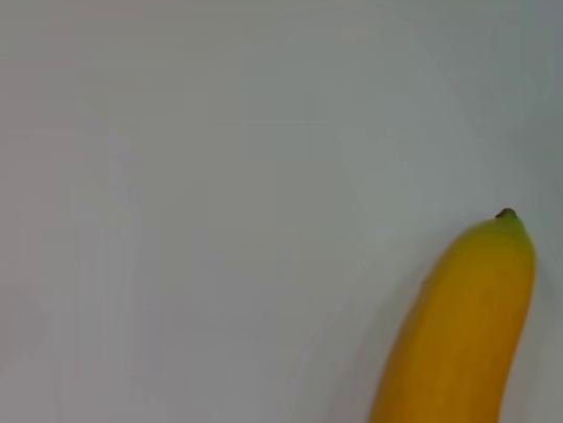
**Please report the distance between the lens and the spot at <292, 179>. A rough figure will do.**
approximately 29 centimetres

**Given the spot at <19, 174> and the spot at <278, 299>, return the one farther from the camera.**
the spot at <19, 174>

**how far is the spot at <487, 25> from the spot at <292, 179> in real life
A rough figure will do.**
approximately 17 centimetres

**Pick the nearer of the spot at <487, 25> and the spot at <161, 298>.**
the spot at <161, 298>

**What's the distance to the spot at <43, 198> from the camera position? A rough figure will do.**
approximately 28 centimetres

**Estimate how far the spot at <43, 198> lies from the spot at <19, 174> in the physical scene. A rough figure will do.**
approximately 2 centimetres

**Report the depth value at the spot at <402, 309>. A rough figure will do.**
approximately 25 centimetres

